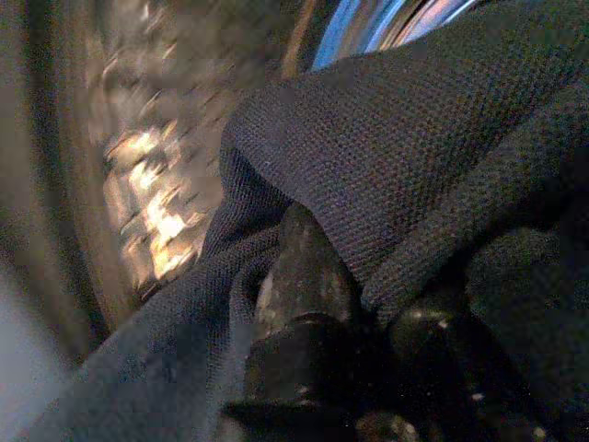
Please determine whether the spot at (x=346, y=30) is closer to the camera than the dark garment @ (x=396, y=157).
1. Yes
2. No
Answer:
2
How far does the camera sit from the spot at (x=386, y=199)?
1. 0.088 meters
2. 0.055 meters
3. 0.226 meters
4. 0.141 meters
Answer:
2
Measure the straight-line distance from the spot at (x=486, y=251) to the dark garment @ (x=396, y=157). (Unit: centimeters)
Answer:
2.1 centimeters
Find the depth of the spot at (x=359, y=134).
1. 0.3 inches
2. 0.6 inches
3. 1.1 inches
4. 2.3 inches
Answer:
4
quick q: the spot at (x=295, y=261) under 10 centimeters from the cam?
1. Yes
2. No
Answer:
1
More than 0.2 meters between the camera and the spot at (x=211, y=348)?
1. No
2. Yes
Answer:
1
